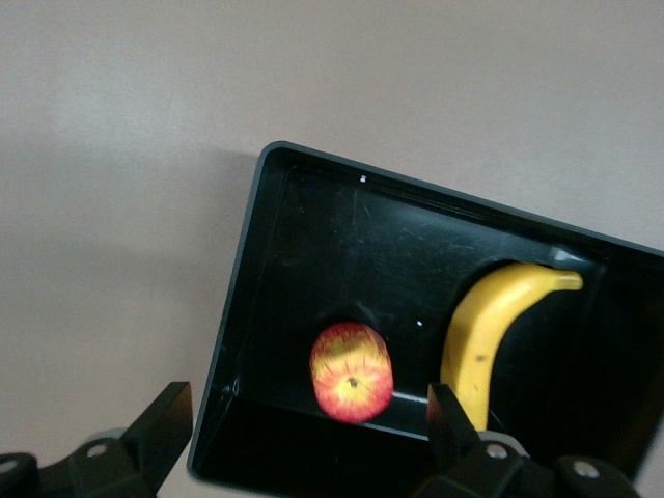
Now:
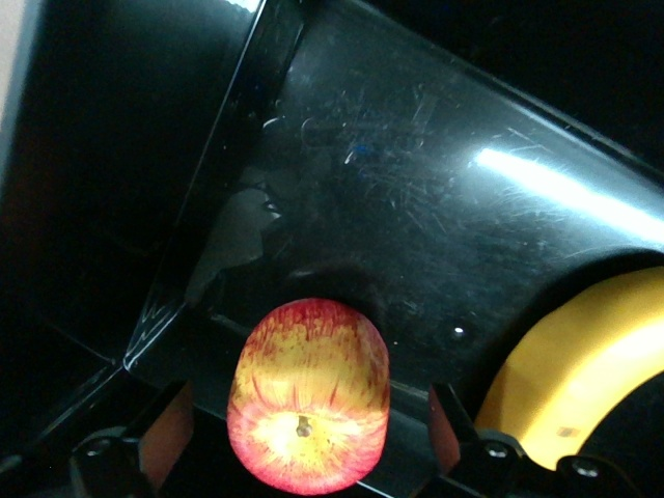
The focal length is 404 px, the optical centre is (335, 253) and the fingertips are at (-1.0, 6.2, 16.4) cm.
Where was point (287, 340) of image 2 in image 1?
[334, 345]
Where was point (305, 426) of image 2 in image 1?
[354, 382]
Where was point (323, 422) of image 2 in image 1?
[362, 378]
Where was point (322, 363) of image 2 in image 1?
[355, 349]
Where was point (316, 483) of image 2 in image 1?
[366, 411]
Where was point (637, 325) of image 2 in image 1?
[503, 291]
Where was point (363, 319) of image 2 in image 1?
[367, 327]
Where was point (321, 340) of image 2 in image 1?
[351, 340]
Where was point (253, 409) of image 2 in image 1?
[328, 378]
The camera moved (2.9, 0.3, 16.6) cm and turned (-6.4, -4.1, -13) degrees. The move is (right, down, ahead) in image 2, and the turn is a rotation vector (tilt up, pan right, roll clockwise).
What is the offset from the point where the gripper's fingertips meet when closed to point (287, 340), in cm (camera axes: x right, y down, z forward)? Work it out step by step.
Same point in image 1: (334, 345)
Lens distortion: small
With the camera's turn undone = (334, 345) rotated by (6.4, 4.1, 13) degrees = (347, 300)
Parallax in x = 347 - 287 = 60 px
Pixels from centre = 347 - 335 = 12 px
Depth = (focal length × move right - pixels from centre × move ahead) / parallax = (404 × 2.9 - 12 × 16.6) / 60 = (1171.6 - 199.2) / 60 = 972.4 / 60 = 16.2 cm
Right of the camera = (x - centre x) × depth / focal length = (287 - 335) × 16.2 / 404 = -1.9 cm
Down from the camera = (y - centre y) × depth / focal length = (340 - 253) × 16.2 / 404 = 3.5 cm
Offset = (right, down, depth) - fingertips = (-1.9, 3.5, 16.2) - (-1.0, 6.2, 16.4) = (-0.9, -2.7, -0.2) cm
Between the fingers? no
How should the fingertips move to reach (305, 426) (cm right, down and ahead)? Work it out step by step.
Same point in image 1: (354, 382)
Lens distortion: small
With the camera's turn undone = (354, 382) rotated by (6.4, 4.1, 13) degrees = (358, 339)
Parallax in y = 339 - 426 = -87 px
Pixels from centre = 339 - 253 = 86 px
Depth = (focal length × move down - pixels from centre × move ahead) / parallax = (404 × 0.3 - 86 × 16.6) / (-87) = (121.2 - 1427.6) / (-87) = -1306.4 / (-87) = 15.0 cm
Right of the camera = (x - centre x) × depth / focal length = (305 - 335) × 15.0 / 404 = -1.1 cm
Down from the camera = (y - centre y) × depth / focal length = (426 - 253) × 15.0 / 404 = 6.4 cm
Offset = (right, down, depth) - fingertips = (-1.1, 6.4, 15.0) - (-1.0, 6.2, 16.4) = (-0.1, 0.2, -1.4) cm
Between the fingers? yes
